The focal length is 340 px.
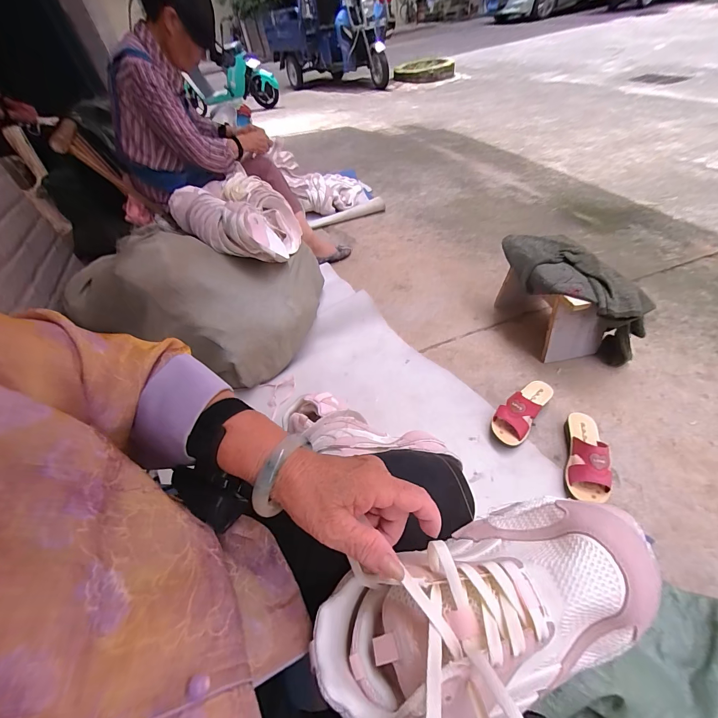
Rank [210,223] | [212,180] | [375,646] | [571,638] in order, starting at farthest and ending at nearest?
1. [212,180]
2. [210,223]
3. [375,646]
4. [571,638]

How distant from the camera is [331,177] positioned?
1850 mm

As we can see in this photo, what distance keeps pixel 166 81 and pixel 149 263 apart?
1.972ft

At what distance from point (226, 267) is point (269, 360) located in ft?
1.004

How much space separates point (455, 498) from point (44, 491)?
0.982 feet

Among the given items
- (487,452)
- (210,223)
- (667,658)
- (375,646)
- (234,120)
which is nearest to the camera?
(375,646)

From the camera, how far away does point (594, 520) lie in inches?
9.61

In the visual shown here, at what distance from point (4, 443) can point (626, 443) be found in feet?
3.428

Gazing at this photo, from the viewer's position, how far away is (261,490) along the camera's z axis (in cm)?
24.7

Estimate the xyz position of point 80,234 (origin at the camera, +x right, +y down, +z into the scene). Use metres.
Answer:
(-1.413, -0.633, 1.713)

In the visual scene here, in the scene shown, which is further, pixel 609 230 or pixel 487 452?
pixel 609 230

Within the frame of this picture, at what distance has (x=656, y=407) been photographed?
876 mm

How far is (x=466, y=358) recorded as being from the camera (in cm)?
104.6

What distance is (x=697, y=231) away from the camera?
4.843 ft

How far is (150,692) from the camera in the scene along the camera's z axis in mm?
158

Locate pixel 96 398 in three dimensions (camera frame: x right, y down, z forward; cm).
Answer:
(-20.0, 3.0, 25.7)

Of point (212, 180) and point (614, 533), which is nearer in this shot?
point (614, 533)

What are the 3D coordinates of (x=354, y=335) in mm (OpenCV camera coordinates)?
(-16, -80, 1131)

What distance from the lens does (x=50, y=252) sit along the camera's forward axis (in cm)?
101.0

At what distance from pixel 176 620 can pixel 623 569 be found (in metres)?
0.273

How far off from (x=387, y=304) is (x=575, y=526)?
1073 mm

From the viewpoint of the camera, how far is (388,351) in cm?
108.3

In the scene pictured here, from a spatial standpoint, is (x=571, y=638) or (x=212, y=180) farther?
(x=212, y=180)
